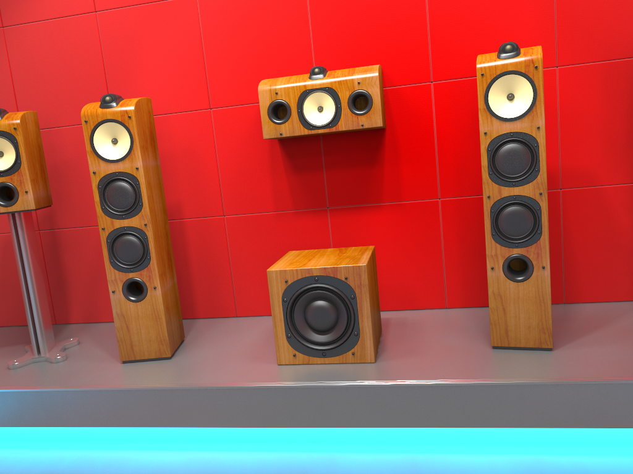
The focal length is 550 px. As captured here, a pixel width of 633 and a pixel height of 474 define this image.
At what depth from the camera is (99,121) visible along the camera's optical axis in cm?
204

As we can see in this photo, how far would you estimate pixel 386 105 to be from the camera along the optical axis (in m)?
2.38

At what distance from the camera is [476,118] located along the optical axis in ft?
7.61

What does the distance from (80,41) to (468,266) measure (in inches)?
82.2

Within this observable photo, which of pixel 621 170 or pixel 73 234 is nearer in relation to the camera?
pixel 621 170

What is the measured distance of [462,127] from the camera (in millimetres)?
2335

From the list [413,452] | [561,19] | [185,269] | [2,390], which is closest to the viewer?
[413,452]

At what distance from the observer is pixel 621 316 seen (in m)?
2.15

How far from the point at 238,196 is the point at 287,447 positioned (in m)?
1.16

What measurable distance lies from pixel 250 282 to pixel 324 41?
1.16 m

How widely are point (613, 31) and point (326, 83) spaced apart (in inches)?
45.5

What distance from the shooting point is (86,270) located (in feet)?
9.15

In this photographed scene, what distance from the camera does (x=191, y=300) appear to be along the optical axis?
2.71 m

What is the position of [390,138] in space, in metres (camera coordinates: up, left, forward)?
(0.43, -0.33, 2.40)

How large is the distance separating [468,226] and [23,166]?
6.10 feet

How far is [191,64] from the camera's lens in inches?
98.7

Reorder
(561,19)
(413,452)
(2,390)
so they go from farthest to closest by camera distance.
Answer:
(561,19), (2,390), (413,452)

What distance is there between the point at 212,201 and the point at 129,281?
0.63 m

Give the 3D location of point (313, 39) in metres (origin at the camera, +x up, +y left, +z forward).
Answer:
(0.86, 0.01, 2.39)

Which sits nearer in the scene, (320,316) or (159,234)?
(320,316)

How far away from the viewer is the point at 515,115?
180 centimetres

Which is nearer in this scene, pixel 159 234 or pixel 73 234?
pixel 159 234

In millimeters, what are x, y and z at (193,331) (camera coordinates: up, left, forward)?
(-436, 564, 2518)
